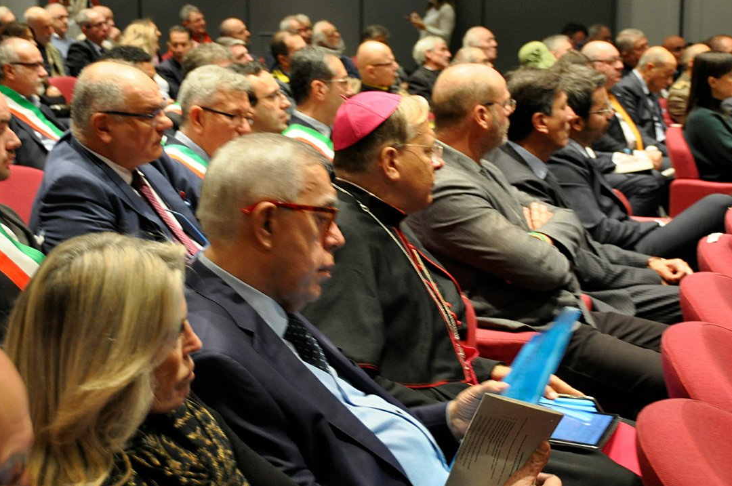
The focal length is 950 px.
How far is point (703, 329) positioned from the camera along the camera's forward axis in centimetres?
212

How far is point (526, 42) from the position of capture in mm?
12632

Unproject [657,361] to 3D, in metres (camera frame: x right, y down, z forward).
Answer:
(0.95, 0.39, 3.08)

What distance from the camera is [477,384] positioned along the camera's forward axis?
253 cm

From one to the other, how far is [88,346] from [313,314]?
116 cm

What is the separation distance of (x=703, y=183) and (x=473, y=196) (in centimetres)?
242

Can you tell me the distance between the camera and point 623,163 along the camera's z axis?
19.6 ft

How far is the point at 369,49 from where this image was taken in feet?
23.0

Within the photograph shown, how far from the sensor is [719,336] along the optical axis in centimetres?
212

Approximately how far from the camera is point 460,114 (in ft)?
11.7

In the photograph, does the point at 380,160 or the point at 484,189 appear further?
the point at 484,189

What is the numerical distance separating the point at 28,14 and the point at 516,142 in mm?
5479

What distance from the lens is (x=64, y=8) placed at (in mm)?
9503

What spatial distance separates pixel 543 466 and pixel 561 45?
27.8 feet

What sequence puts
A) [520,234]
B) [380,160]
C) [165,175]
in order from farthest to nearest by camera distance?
[165,175] → [520,234] → [380,160]

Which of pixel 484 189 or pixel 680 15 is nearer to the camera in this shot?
pixel 484 189

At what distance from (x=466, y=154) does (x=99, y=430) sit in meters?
2.47

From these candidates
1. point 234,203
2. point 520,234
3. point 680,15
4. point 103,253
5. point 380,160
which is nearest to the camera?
point 103,253

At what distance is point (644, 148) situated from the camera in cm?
702

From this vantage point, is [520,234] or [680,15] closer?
[520,234]

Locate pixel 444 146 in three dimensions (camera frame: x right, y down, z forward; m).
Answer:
(0.29, -0.36, 3.51)

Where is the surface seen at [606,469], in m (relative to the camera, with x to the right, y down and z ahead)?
(0.58, 0.55, 2.29)

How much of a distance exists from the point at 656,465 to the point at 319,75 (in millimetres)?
4234
